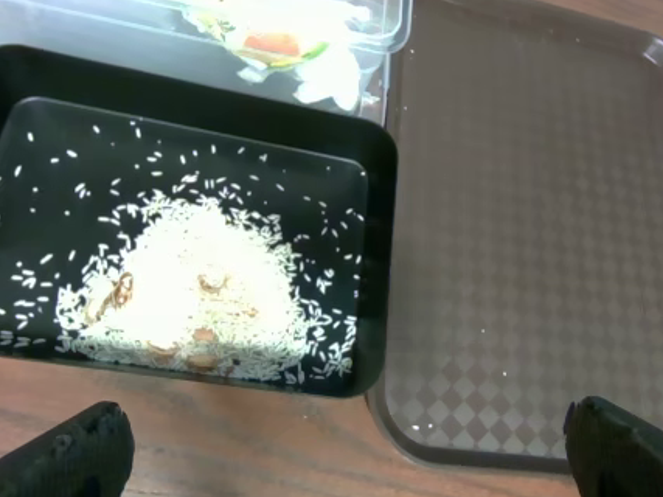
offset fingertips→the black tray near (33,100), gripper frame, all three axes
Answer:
left: 21 centimetres, up: 1 centimetre, forward: 28 centimetres
